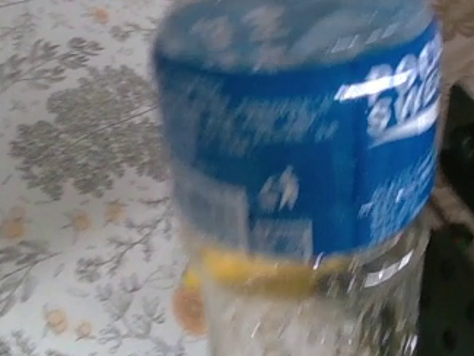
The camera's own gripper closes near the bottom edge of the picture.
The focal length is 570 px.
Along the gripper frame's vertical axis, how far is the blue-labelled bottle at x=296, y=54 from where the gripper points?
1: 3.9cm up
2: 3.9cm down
1
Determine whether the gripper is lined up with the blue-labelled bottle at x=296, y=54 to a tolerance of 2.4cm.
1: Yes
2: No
2
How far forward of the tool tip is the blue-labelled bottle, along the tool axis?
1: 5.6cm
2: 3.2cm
2
